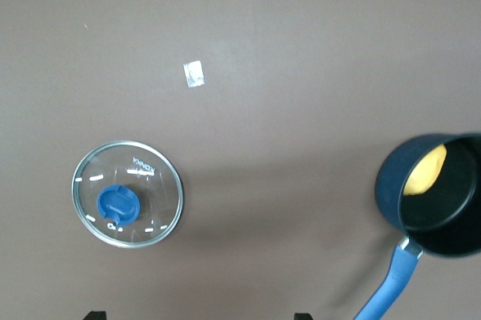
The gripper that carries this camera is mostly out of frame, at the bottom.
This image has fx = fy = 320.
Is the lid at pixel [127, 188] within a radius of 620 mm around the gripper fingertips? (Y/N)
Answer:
Y
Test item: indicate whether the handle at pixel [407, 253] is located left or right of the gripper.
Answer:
Right
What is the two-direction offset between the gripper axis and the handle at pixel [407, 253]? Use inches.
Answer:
10.6 in right, then 1.5 in down
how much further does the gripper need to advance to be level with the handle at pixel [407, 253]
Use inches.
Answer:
10.7 in
